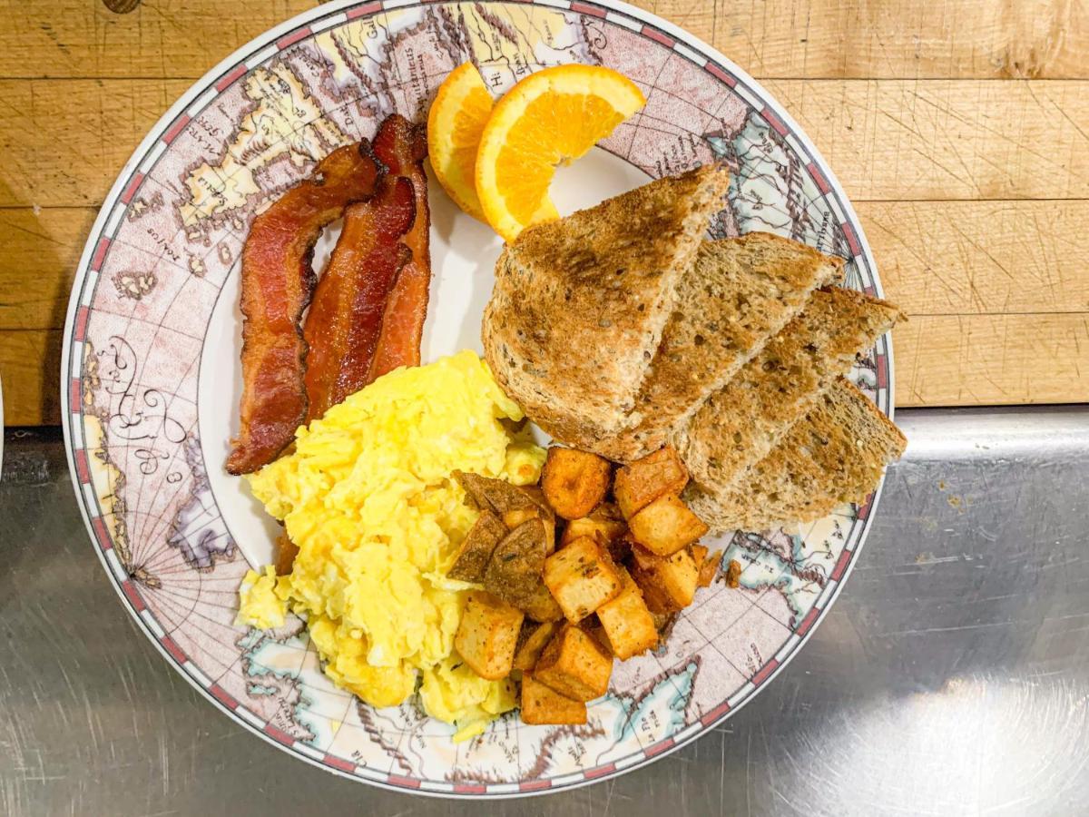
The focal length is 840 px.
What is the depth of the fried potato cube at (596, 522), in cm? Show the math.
Edges: (559, 546), (619, 513)
Actual size ≈ 2.3 cm
Size in pixels = √((619 − 559)² + (546 − 513)²) = 68 px
Depth = focal length × actual size / size in pixels = 840 × 2.3 / 68 = 28.4 cm
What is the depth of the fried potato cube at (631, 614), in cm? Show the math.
Edges: (619, 568), (651, 649)
Actual size ≈ 2.7 cm
Size in pixels = √((651 − 619)² + (649 − 568)²) = 87 px
Depth = focal length × actual size / size in pixels = 840 × 2.7 / 87 = 26.1 cm
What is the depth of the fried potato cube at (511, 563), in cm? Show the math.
Edges: (538, 517), (507, 603)
Actual size ≈ 2.8 cm
Size in pixels = √((538 − 507)² + (603 − 517)²) = 91 px
Depth = focal length × actual size / size in pixels = 840 × 2.8 / 91 = 25.8 cm
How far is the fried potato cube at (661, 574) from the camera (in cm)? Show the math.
Edges: (679, 550), (678, 612)
Actual size ≈ 2.0 cm
Size in pixels = √((679 − 678)² + (612 − 550)²) = 62 px
Depth = focal length × actual size / size in pixels = 840 × 2.0 / 62 = 27.1 cm
